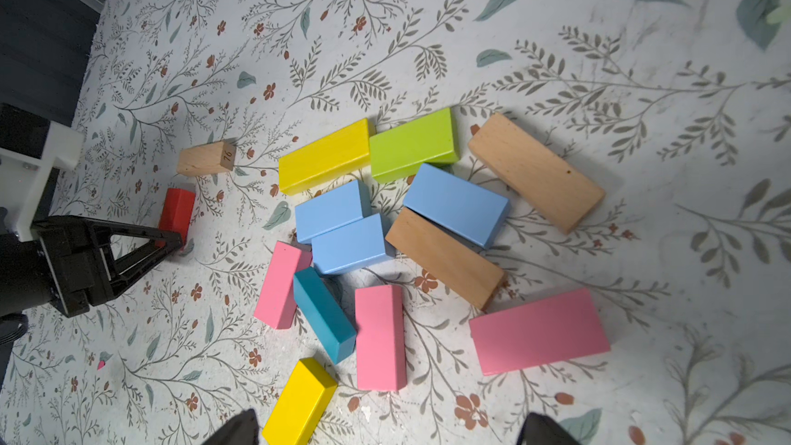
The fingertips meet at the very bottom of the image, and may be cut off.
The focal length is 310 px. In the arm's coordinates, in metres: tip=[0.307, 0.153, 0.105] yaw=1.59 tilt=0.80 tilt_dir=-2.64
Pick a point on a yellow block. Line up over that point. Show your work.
Yellow block: pixel (324, 155)
Spot straight below the gripper: (468, 385)
Offset right in the picture ~ -0.100 m
Offset up in the picture ~ 0.154 m
Picture right, in the arm's axes = (cos(yaw), sin(yaw)) = (cos(1.59), sin(1.59)) = (-0.019, 1.000)
Picture up, in the arm's axes = (-sin(yaw), cos(yaw)) = (-1.000, -0.019)
Move = offset right * picture right + offset up * picture up = -0.100 * (-0.019, 1.000) + 0.154 * (-1.000, -0.019) = (-0.152, -0.103) m
New position = tip + move = (0.307, 0.153) + (-0.152, -0.103) = (0.155, 0.050) m
Length of the move = sqrt((-0.152)**2 + (-0.103)**2) = 0.184 m
Lined up already (within 0.02 m)? 0.184 >= 0.02, so no
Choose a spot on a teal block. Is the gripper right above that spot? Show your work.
Teal block: pixel (324, 319)
Spot straight below the gripper: (468, 385)
Offset right in the picture ~ -0.084 m
Offset up in the picture ~ 0.035 m
Picture right, in the arm's axes = (cos(yaw), sin(yaw)) = (cos(1.59), sin(1.59)) = (-0.019, 1.000)
Picture up, in the arm's axes = (-sin(yaw), cos(yaw)) = (-1.000, -0.019)
Move = offset right * picture right + offset up * picture up = -0.084 * (-0.019, 1.000) + 0.035 * (-1.000, -0.019) = (-0.033, -0.085) m
New position = tip + move = (0.307, 0.153) + (-0.033, -0.085) = (0.274, 0.068) m
Length of the move = sqrt((-0.033)**2 + (-0.085)**2) = 0.091 m
Lined up (within 0.02 m)? 0.091 >= 0.02, so no
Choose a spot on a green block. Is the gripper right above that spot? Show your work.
Green block: pixel (412, 144)
Spot straight below the gripper: (468, 385)
Offset right in the picture ~ -0.026 m
Offset up in the picture ~ 0.143 m
Picture right, in the arm's axes = (cos(yaw), sin(yaw)) = (cos(1.59), sin(1.59)) = (-0.019, 1.000)
Picture up, in the arm's axes = (-sin(yaw), cos(yaw)) = (-1.000, -0.019)
Move = offset right * picture right + offset up * picture up = -0.026 * (-0.019, 1.000) + 0.143 * (-1.000, -0.019) = (-0.143, -0.029) m
New position = tip + move = (0.307, 0.153) + (-0.143, -0.029) = (0.164, 0.124) m
Length of the move = sqrt((-0.143)**2 + (-0.029)**2) = 0.146 m
Lined up (within 0.02 m)? 0.146 >= 0.02, so no
